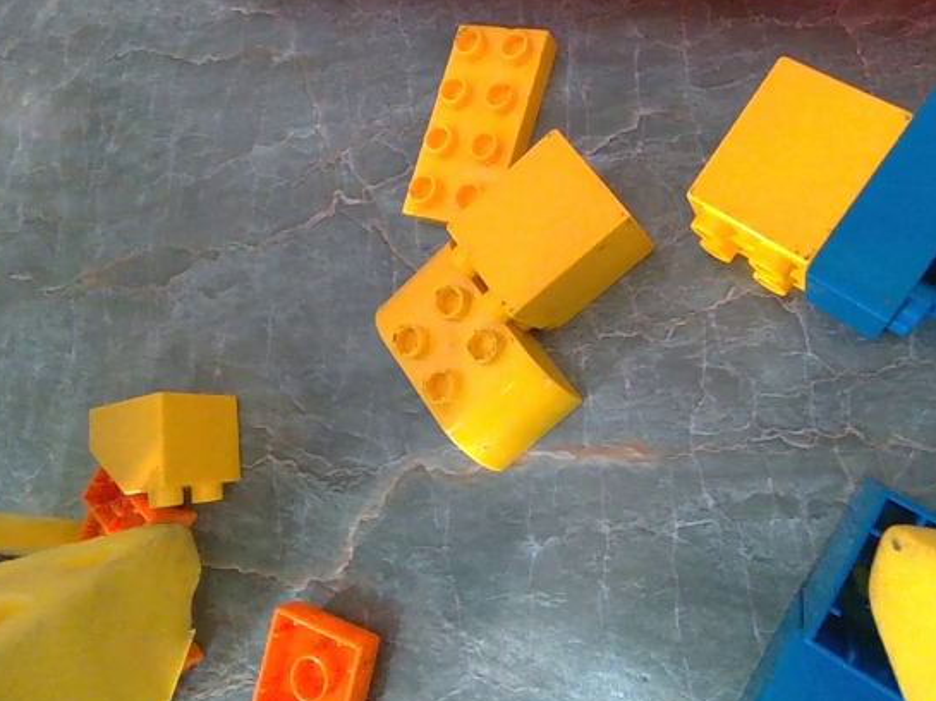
How wide is the yellow brick seen at (x=811, y=136), so I know how far to open the claw? Use millimeters. Approximately 31 mm
Find the depth of the orange brick seen at (x=318, y=657). Use millimeters. Approximately 190 mm
What's the range from the camera to the studded blue brick seen at (x=929, y=201)? Use millimeters. Approximately 135 mm
